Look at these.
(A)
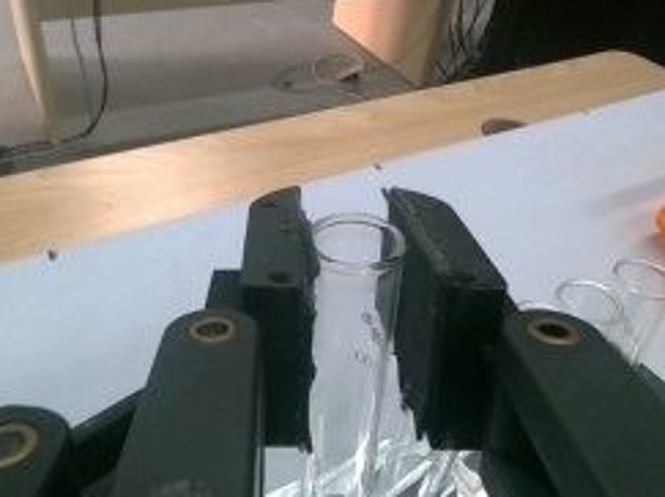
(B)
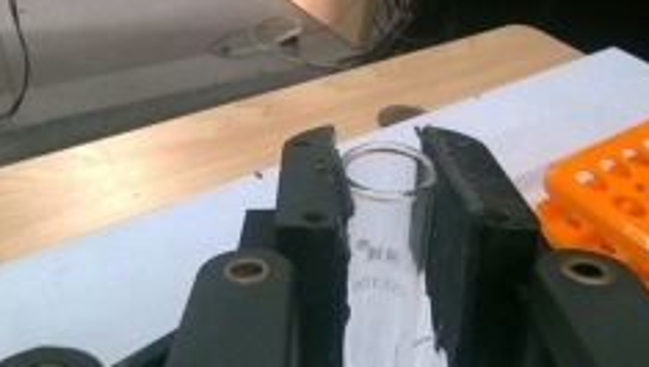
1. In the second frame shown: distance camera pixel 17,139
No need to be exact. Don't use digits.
One hundred forty-two centimetres
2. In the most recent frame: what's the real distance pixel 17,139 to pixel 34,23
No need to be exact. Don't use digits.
Sixty-three centimetres
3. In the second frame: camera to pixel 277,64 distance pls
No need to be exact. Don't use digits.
One hundred eighty-three centimetres
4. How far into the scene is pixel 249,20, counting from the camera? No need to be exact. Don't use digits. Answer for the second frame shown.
Two hundred five centimetres
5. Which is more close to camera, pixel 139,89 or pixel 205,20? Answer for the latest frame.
Pixel 139,89
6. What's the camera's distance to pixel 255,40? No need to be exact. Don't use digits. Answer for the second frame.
One hundred ninety-four centimetres
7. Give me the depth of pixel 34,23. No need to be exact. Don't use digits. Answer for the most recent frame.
One hundred eighty-eight centimetres
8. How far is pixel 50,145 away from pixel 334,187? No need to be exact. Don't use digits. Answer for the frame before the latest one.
One hundred thirty-nine centimetres
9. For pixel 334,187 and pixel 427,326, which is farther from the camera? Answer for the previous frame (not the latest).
Pixel 334,187
